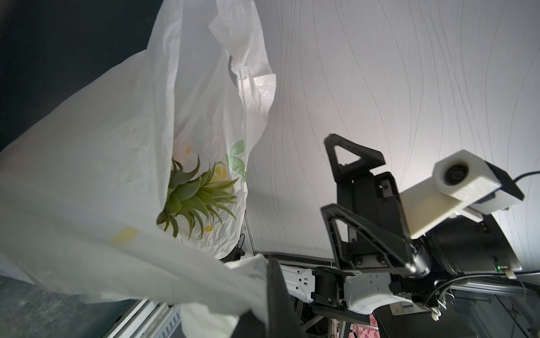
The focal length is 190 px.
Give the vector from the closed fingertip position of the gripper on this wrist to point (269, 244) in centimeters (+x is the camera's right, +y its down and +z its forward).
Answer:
(1.2, 28.5, 73.6)

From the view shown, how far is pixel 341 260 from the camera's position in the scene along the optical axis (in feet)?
0.588

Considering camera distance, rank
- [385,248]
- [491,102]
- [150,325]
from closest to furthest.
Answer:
1. [385,248]
2. [150,325]
3. [491,102]

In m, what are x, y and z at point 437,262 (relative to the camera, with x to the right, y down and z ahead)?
(0.200, 0.109, 0.221)

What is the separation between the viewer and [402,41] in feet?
1.606

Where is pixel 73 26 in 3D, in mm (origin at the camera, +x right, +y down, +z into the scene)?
(-337, -223, 328)

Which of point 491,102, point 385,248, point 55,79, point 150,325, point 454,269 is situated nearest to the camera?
point 385,248

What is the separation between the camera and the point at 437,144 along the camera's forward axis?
20.56 inches

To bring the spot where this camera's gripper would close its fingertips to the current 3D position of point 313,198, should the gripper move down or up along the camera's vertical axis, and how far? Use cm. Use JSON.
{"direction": "down", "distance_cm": 7.3}

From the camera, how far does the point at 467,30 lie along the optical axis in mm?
443

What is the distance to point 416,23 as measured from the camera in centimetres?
47.1

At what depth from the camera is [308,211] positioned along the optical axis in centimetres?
72.1

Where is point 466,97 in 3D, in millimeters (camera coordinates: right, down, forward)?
(504, -155, 475)

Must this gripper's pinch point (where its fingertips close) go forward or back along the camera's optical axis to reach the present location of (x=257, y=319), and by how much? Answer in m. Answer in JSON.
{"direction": "back", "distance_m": 0.035}

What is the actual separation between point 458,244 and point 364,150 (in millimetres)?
131

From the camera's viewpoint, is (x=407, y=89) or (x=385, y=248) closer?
(x=385, y=248)

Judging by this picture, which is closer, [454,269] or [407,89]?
[454,269]

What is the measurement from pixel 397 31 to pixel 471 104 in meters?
0.254

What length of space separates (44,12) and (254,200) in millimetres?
683

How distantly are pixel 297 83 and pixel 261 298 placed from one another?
61.2 centimetres

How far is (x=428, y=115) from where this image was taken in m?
0.512

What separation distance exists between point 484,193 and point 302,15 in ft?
1.889

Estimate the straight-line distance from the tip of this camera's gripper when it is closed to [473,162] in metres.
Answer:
0.205

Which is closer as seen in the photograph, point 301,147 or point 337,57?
point 337,57

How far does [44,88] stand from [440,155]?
865 mm

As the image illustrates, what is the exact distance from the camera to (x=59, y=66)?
0.308 m

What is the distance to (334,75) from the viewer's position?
0.562 meters
